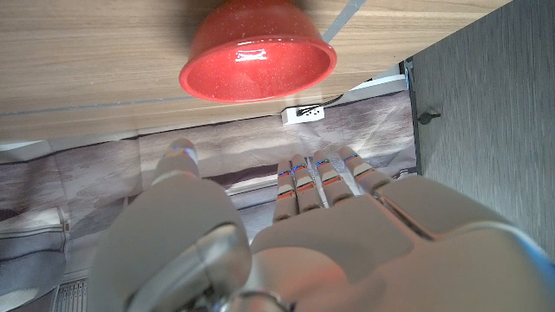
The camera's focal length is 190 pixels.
Prompt: Which is further into the scene, the spot at (65, 125) or the spot at (48, 165)?
Response: spot at (48, 165)

Prompt: Report the depth value at the spot at (51, 182). Measure in metres. Digits only.
Response: 0.570

Prompt: Report the depth value at the spot at (295, 107). Measure in metres. Digits only.
Response: 0.657

